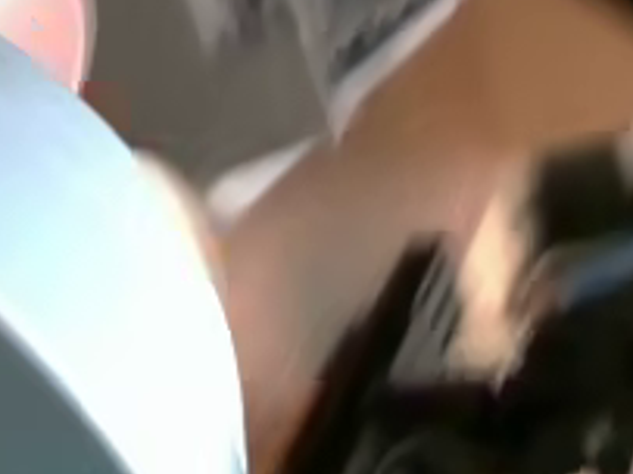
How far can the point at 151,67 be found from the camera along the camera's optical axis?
428 millimetres

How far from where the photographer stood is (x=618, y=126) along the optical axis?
1.04 m

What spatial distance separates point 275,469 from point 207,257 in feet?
0.36

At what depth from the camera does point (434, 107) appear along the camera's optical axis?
82.7 centimetres

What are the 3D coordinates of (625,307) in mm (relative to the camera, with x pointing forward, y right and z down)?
(543, 159, 36)

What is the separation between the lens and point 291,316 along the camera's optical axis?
1.783ft

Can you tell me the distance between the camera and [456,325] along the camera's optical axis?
0.70 m

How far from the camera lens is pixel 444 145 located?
831 mm

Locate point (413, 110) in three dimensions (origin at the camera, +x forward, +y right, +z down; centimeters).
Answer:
(77.9, 7.2, -9.7)

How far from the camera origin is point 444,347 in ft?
2.15

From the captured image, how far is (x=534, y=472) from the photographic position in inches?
21.44

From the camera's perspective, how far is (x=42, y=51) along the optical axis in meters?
0.35

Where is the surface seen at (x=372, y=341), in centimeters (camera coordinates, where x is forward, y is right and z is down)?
(62.4, 3.2, 6.3)
